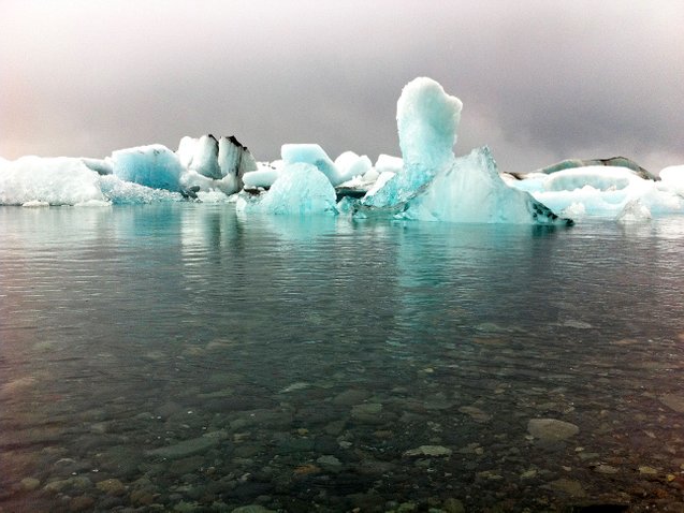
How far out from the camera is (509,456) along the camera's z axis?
2.57 m

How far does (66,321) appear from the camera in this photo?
16.8ft

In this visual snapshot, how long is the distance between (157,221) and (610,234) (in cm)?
1694

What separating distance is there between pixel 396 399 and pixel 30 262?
27.7 feet

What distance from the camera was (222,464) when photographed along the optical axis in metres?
2.49

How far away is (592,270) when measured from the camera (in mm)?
8902

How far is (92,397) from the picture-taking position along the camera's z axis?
322 centimetres

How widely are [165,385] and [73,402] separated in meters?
0.50

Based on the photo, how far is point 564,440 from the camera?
274 cm

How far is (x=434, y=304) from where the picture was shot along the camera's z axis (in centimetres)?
602

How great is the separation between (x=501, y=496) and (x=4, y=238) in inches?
628

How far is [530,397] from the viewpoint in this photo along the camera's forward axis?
3.28 meters

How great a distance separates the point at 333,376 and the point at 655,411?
1.76 meters

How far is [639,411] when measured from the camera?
10.1 feet

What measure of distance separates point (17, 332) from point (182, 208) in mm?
39727

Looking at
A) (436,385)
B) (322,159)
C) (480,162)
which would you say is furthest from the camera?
(322,159)

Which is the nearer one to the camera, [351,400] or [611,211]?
[351,400]

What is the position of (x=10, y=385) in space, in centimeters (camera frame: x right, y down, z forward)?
(-192, 75, 343)

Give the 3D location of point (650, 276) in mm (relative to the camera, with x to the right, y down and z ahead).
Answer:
(4337, 279, 8371)

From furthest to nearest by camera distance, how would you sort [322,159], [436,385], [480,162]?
[322,159], [480,162], [436,385]

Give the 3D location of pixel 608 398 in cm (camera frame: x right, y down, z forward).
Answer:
(146, 78, 325)

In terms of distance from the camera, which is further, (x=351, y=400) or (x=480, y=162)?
(x=480, y=162)
